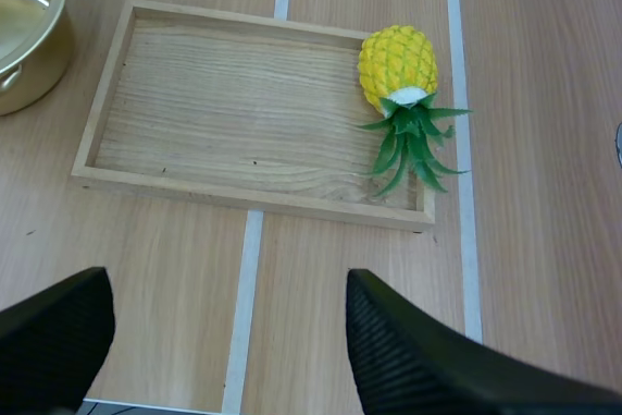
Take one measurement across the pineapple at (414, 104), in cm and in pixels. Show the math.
Physical size: about 11.2 cm
Opposite edges: (409, 26), (420, 177)
Size in pixels = sqrt((420 - 409)^2 + (177 - 26)^2) = 151 px
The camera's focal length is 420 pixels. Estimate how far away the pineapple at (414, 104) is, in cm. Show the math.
Depth = focal length * physical size / size in pixels = 420 * 11.2 / 151 = 31.2 cm
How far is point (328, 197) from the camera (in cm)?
31.9
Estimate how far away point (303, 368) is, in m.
0.286
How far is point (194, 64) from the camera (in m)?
0.350
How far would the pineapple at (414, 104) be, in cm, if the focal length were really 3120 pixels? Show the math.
Depth = focal length * physical size / size in pixels = 3120 * 11.2 / 151 = 231.4 cm
